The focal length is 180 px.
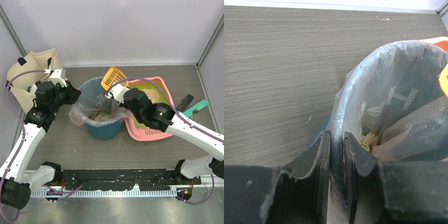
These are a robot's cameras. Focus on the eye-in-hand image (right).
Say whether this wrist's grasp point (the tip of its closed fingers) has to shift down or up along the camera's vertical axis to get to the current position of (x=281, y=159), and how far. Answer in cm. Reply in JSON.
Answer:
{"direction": "down", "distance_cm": 7.8}

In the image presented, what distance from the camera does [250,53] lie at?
0.430 meters

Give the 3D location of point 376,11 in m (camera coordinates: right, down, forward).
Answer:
(0.143, -0.352, 0.635)

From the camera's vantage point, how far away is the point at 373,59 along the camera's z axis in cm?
17.0

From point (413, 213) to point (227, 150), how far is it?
0.391 m

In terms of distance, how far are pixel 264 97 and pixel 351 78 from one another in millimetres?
304

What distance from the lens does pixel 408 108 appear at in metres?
0.288

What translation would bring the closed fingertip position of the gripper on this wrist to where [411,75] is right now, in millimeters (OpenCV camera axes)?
(99, -67, 89)

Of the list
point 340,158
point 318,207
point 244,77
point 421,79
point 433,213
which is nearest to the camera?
point 433,213

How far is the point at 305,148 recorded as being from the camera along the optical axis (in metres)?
0.398

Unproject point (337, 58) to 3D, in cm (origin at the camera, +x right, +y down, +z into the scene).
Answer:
(0.5, -14.8, 50.8)

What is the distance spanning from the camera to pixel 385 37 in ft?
1.979

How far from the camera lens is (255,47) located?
439 millimetres

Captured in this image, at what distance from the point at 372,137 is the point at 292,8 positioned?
0.419m

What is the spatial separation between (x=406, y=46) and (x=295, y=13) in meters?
0.424

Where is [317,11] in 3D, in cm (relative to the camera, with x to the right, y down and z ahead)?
(-5.6, -29.7, 54.2)

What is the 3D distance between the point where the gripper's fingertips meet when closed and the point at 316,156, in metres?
0.060

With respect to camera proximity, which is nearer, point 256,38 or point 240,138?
point 240,138

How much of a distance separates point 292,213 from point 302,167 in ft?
0.129

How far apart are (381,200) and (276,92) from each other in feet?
1.365

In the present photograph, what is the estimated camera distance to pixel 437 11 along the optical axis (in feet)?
2.560

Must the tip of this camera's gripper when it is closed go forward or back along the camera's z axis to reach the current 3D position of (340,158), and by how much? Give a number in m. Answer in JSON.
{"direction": "back", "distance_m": 0.021}

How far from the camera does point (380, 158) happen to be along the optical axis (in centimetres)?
35.9

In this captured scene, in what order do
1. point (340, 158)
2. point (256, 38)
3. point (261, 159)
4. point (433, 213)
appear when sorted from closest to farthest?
point (433, 213) < point (340, 158) < point (261, 159) < point (256, 38)

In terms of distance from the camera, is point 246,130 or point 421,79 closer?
point 421,79

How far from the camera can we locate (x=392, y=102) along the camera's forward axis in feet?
0.953

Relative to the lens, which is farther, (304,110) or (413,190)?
(304,110)
